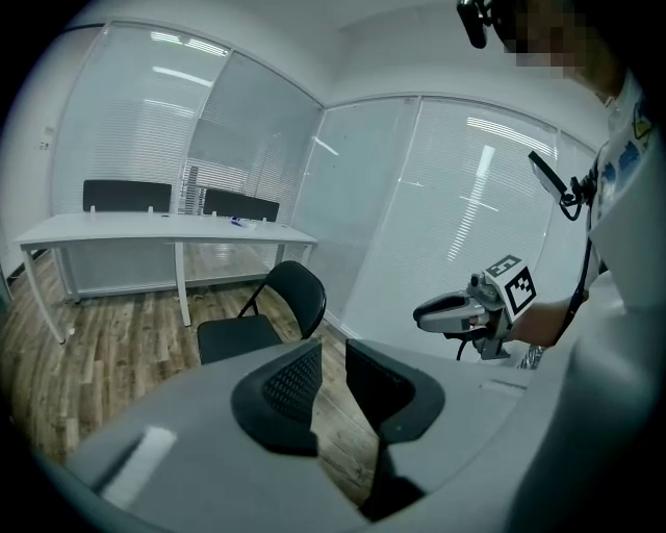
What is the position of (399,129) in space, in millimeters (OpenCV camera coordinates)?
(600, -1183, 1045)

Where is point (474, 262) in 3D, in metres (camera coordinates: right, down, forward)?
(0.957, -0.013, 0.826)

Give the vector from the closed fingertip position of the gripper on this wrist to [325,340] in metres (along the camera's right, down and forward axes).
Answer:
(-0.055, 0.643, 1.229)

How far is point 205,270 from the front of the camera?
1.422 meters

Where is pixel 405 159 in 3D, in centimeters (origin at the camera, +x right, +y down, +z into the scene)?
(60.7, -85.2, 105.5)

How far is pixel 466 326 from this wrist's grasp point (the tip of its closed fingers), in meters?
0.197

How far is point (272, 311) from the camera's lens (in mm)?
1485

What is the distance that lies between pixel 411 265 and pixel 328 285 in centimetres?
84.1

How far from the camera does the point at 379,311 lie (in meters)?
1.269

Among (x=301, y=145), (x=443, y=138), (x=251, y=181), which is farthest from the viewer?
(x=301, y=145)

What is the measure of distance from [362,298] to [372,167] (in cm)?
118.4

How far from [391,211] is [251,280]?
1.782 m

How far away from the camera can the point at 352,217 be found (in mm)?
1392

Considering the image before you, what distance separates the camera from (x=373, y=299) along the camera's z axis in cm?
130.2

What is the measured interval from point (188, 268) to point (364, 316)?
5.924 ft

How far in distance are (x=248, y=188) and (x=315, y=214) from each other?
2.525 ft

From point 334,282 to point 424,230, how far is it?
0.935 metres

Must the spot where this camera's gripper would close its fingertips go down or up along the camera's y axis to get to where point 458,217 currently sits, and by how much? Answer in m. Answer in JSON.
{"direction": "up", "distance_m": 0.382}

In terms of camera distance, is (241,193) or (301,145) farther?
(301,145)

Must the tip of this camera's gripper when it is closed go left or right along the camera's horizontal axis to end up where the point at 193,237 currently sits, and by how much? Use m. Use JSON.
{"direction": "left", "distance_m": 0.851}

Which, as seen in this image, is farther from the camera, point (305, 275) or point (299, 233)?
point (299, 233)

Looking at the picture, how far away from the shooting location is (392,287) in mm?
1191

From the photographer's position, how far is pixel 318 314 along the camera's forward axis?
565 millimetres

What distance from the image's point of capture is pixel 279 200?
173.2 centimetres

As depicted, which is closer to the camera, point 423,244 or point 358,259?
point 423,244

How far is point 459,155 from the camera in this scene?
804mm

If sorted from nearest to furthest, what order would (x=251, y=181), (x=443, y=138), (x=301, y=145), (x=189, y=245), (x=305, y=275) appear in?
(x=305, y=275) → (x=443, y=138) → (x=189, y=245) → (x=251, y=181) → (x=301, y=145)
